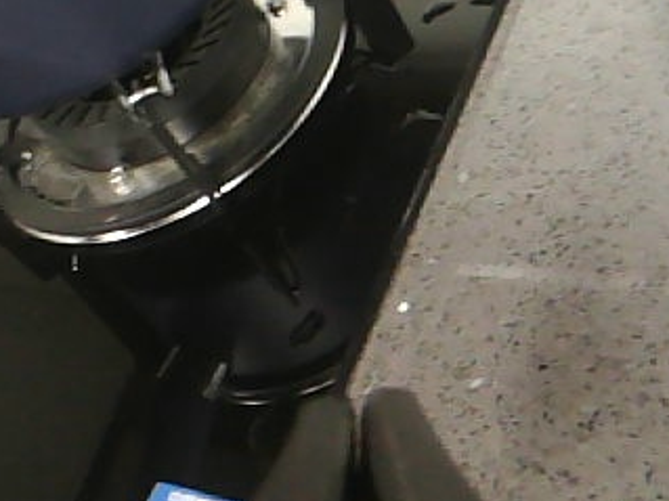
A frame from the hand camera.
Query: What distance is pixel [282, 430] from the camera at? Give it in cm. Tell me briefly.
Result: Maybe 32 centimeters.
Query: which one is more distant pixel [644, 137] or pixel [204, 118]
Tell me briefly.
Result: Pixel [204, 118] is farther.
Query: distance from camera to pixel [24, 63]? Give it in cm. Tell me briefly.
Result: Roughly 36 centimeters.
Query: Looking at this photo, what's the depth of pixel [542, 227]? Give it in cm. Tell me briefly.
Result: Maybe 33 centimeters.
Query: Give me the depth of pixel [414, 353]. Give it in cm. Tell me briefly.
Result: About 32 centimeters from the camera.
